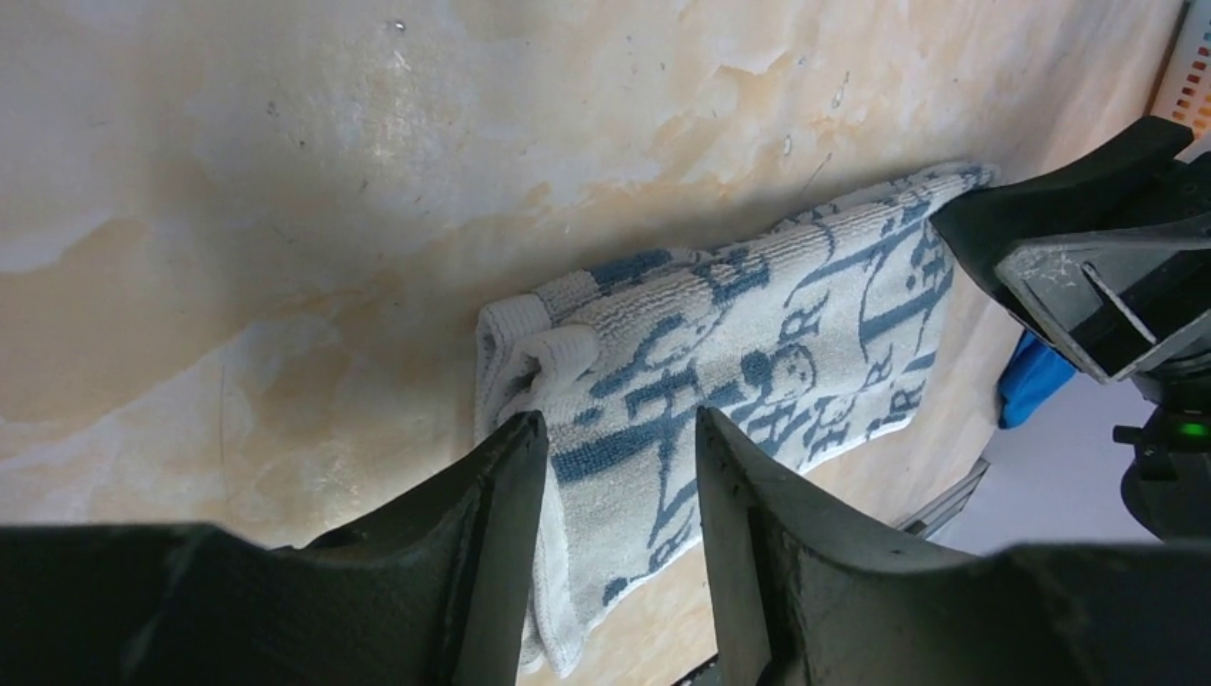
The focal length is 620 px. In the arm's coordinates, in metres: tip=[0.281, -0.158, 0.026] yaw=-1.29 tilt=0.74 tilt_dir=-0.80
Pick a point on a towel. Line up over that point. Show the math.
Towel: pixel (776, 327)
Where the gripper would land: (591, 404)
Error right in the image ≈ 0.075 m
Error up in the image ≈ -0.005 m, ignoring height (the point only appears above the landing spot because of the viewpoint)
Image right, in the arm's axes = (cos(yaw), sin(yaw)) = (cos(-1.29), sin(-1.29)) = (0.277, -0.961)
Image up, in the arm's axes = (-sin(yaw), cos(yaw)) = (0.961, 0.277)
Move = error right × image right + error up × image up = 0.075 × (0.277, -0.961) + (-0.005) × (0.961, 0.277) = (0.016, -0.073) m
Goal = tip + move = (0.281, -0.158) + (0.016, -0.073) = (0.297, -0.231) m
Distance to move = √(0.016² + (-0.073)²) = 0.075 m
Lined up to begin with (within 0.02 m)? 0.075 ≥ 0.02, so no
